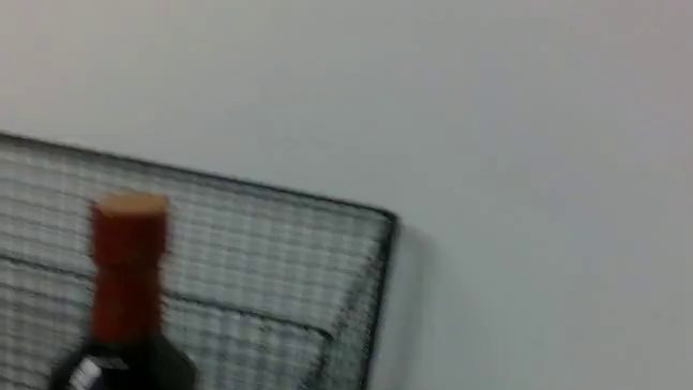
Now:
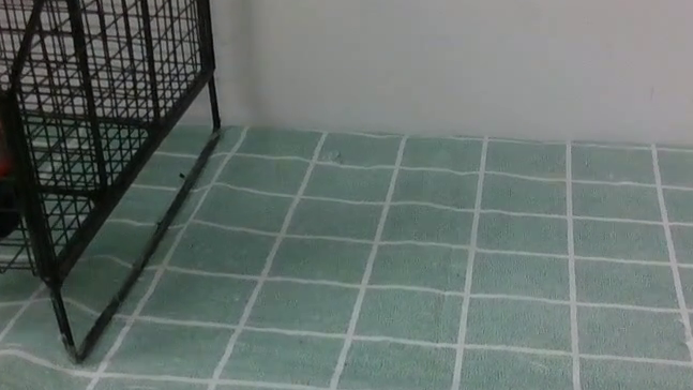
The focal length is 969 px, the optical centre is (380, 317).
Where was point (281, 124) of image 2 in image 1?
out of view
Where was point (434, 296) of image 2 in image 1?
out of view
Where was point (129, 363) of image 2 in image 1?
out of view
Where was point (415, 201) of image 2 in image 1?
out of view
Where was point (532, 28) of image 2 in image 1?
out of view
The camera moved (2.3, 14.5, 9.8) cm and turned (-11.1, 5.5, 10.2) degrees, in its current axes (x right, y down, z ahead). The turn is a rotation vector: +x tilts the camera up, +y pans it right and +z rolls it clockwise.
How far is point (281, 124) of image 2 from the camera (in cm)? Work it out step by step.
Match in image 1: out of view, so can't triangulate
Estimated depth ≈ 61.2 cm
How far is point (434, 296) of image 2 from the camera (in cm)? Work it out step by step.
Match in image 1: out of view, so can't triangulate
Estimated depth ≈ 45.0 cm
